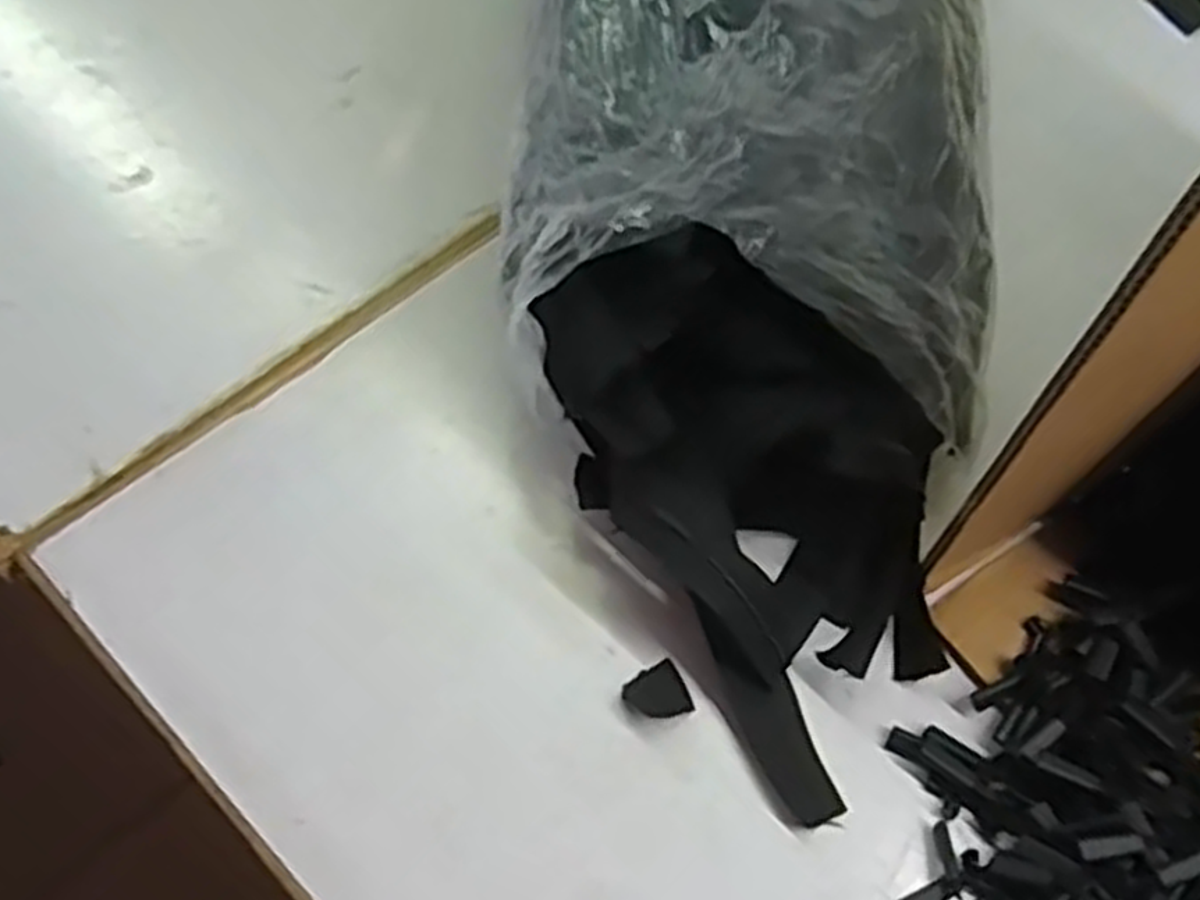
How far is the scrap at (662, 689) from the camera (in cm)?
43.7
